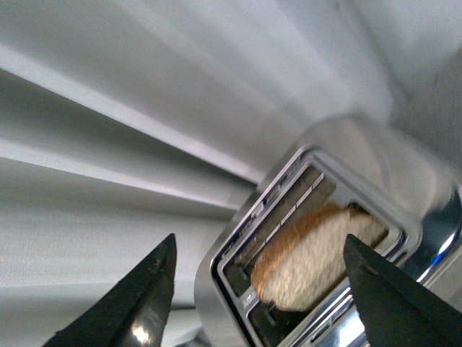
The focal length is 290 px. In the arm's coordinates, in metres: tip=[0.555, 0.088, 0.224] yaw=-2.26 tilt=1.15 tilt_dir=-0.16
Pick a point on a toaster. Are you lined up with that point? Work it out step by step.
Toaster: pixel (350, 160)
Going straight down, the gripper lands at: (398, 267)
Offset right in the image ~ -0.020 m
Offset up in the image ~ 0.083 m
Image right, in the arm's axes = (cos(yaw), sin(yaw)) = (cos(-2.26), sin(-2.26)) = (-0.636, -0.772)
Image up, in the arm's axes = (-sin(yaw), cos(yaw)) = (0.772, -0.636)
Move = offset right * image right + offset up * image up = -0.020 * (-0.636, -0.772) + 0.083 * (0.772, -0.636) = (0.077, -0.037) m
Target = tip + move = (0.555, 0.088) + (0.077, -0.037) = (0.632, 0.051) m
Distance to move = sqrt(0.077**2 + (-0.037)**2) = 0.085 m
Lined up (within 0.02 m)? 0.085 >= 0.02, so no
